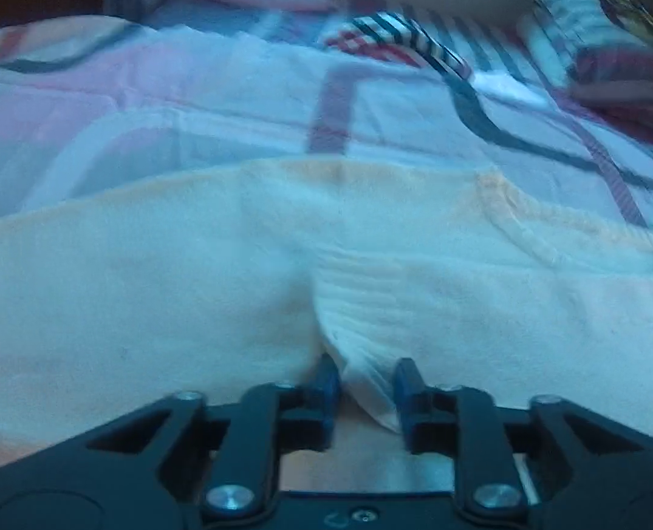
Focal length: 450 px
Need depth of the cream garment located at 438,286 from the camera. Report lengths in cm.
19.7
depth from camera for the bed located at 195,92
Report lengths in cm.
29.6
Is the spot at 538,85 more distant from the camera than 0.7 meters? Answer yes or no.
yes
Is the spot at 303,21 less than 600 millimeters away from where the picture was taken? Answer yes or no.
no
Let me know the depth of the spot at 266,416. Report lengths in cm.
8.8
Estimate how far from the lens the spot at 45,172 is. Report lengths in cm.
21.5
